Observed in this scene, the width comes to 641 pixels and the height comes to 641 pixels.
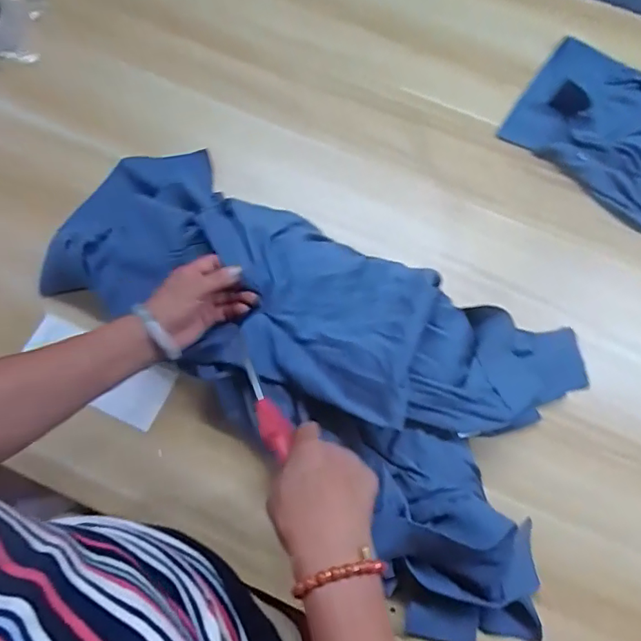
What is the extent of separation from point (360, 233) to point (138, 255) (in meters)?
0.283

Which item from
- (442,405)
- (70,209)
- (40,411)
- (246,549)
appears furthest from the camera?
(70,209)

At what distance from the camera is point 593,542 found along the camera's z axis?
1.926 ft

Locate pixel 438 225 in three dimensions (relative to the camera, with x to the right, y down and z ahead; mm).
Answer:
(165, -134, 666)

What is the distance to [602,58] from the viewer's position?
0.704 metres

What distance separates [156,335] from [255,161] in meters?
0.305

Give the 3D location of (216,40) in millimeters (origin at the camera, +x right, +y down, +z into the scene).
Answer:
(-155, -423, 720)

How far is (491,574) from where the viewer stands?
52.4 centimetres

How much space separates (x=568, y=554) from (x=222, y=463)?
0.420 meters

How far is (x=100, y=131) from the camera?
70.1 cm

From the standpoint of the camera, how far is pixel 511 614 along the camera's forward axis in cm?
55.8

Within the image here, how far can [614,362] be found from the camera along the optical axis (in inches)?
24.39

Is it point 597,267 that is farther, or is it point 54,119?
point 54,119

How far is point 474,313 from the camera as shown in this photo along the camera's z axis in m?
0.578

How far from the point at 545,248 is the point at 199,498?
53.6cm

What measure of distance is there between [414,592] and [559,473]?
0.730 ft

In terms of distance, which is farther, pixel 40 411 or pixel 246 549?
pixel 246 549

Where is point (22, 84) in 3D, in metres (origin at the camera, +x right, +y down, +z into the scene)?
(-0.425, -0.342, 0.714)

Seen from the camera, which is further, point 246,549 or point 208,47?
point 208,47

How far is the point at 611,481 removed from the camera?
1.960 ft

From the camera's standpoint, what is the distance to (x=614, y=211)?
69.2 cm

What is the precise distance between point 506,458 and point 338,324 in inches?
10.54

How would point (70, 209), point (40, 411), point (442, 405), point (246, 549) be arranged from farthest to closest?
point (70, 209) > point (246, 549) > point (442, 405) > point (40, 411)
